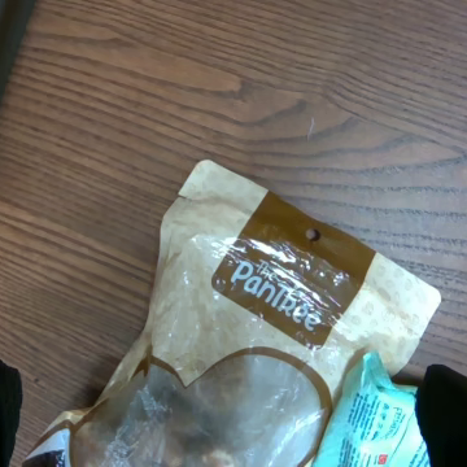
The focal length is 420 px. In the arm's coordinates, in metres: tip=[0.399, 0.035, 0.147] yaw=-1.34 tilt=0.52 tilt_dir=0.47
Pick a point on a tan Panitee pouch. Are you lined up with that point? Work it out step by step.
Tan Panitee pouch: pixel (280, 299)
Spot straight below the gripper: (244, 309)
Gap right in the picture ≈ 0.019 m
Gap up in the picture ≈ 0.005 m
Picture right, in the arm's axes = (cos(yaw), sin(yaw)) = (cos(-1.34), sin(-1.34)) = (0.229, -0.973)
Picture up, in the arm's axes = (-sin(yaw), cos(yaw)) = (0.973, 0.229)
Move = gap right * picture right + gap up * picture up = 0.019 * (0.229, -0.973) + 0.005 * (0.973, 0.229) = (0.009, -0.017) m
New position = tip + move = (0.399, 0.035) + (0.009, -0.017) = (0.408, 0.018) m
Distance to move = sqrt(0.009^2 + (-0.017)^2) = 0.019 m
Lined up (within 0.02 m)? 0.019 < 0.02, so yes
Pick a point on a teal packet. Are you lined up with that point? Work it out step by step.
Teal packet: pixel (372, 436)
Spot straight below the gripper: (244, 309)
Gap right in the picture ≈ 0.064 m
Gap up in the picture ≈ -0.060 m
Picture right, in the arm's axes = (cos(yaw), sin(yaw)) = (cos(-1.34), sin(-1.34)) = (0.229, -0.973)
Picture up, in the arm's axes = (-sin(yaw), cos(yaw)) = (0.973, 0.229)
Move = gap right * picture right + gap up * picture up = 0.064 * (0.229, -0.973) + (-0.060) * (0.973, 0.229) = (-0.044, -0.076) m
New position = tip + move = (0.399, 0.035) + (-0.044, -0.076) = (0.355, -0.041) m
Distance to move = sqrt((-0.044)^2 + (-0.076)^2) = 0.088 m
Lined up (within 0.02 m)? 0.088 >= 0.02, so no
